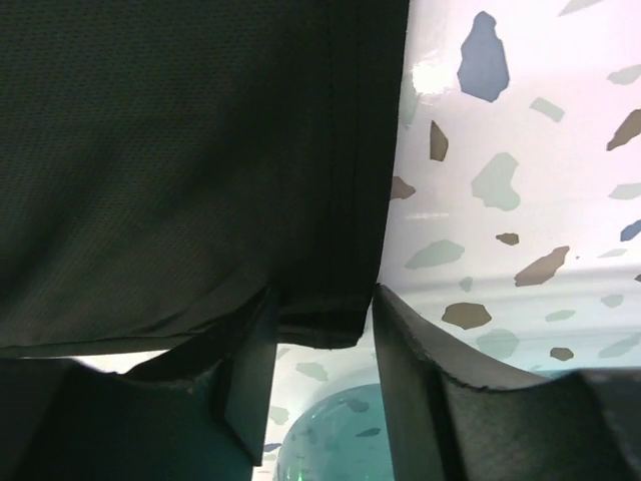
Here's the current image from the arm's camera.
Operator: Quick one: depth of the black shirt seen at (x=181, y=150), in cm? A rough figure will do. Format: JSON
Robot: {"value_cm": 11}
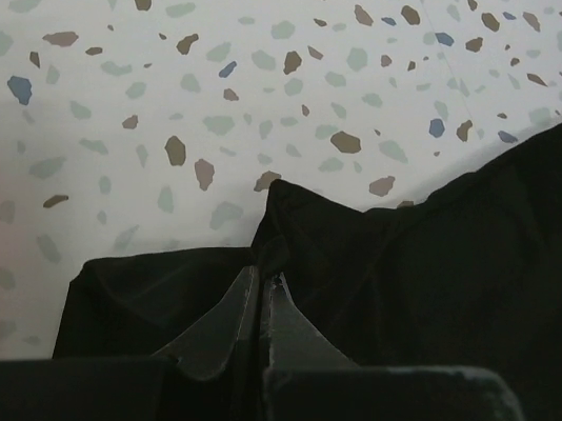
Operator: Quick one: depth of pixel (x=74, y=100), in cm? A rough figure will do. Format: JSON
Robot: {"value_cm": 26}
